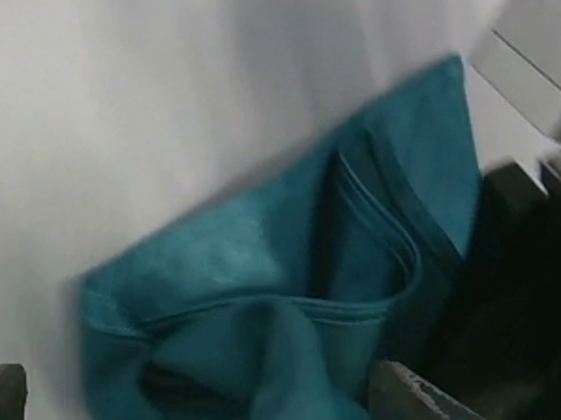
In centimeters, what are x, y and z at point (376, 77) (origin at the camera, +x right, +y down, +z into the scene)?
(3.3, -4.6, 27.4)

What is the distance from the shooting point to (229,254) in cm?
21.2

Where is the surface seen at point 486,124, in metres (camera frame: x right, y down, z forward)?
(0.087, -0.036, 0.329)

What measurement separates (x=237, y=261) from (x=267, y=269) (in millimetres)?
11

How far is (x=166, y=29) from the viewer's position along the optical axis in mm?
205

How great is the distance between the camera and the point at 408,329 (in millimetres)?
235

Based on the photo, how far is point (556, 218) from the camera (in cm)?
21.6

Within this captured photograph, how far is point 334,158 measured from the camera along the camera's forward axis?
244mm

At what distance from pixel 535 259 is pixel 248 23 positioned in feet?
0.36

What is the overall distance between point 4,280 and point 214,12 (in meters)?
0.10

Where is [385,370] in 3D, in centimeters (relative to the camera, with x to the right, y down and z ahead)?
(2.0, 3.1, 14.1)

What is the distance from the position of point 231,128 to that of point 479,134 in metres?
0.14

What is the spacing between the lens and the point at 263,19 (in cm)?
23.1

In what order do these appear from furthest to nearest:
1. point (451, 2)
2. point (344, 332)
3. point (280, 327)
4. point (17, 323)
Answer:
point (451, 2) > point (344, 332) > point (280, 327) > point (17, 323)

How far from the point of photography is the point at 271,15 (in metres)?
0.23

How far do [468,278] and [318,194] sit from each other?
0.179ft

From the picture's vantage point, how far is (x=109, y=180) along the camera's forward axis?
0.628 ft

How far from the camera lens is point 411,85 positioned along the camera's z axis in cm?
26.9

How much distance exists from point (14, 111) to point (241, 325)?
8.1 cm

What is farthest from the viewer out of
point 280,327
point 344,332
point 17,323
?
point 344,332

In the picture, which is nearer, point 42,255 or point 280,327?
point 42,255

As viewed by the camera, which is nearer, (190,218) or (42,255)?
(42,255)

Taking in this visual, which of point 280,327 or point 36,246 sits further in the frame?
point 280,327
